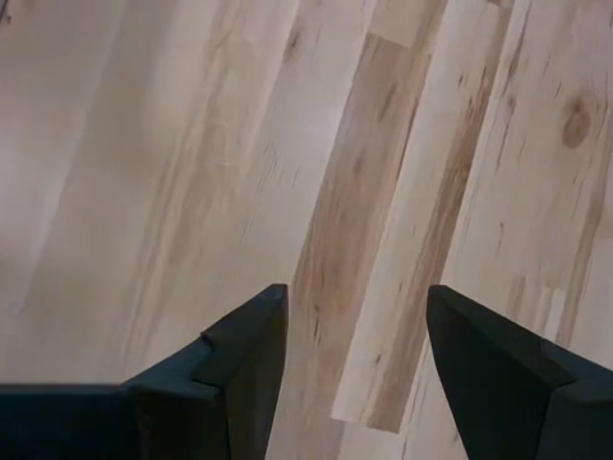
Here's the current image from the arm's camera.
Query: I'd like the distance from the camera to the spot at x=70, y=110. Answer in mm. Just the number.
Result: 231
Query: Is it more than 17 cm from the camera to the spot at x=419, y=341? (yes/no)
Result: Yes.
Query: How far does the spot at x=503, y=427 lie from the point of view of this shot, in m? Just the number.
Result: 0.070
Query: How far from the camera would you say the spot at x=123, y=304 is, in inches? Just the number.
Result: 9.1
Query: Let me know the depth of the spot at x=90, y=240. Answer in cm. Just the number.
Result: 22.9
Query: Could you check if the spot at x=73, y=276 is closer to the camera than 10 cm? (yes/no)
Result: No.
